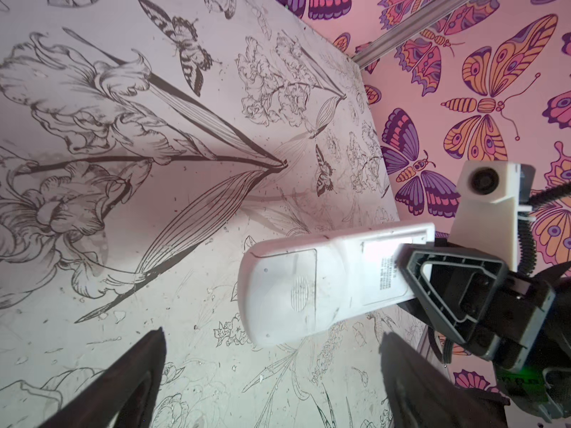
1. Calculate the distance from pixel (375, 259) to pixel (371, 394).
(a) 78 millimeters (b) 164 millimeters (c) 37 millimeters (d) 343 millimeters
(d)
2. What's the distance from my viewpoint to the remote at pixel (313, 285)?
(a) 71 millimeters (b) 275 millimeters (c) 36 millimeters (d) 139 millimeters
(d)
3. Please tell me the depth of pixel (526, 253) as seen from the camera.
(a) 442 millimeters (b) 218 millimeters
(b)
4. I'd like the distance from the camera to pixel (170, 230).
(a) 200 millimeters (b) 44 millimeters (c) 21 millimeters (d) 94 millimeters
(a)
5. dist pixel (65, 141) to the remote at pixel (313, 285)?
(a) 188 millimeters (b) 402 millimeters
(a)
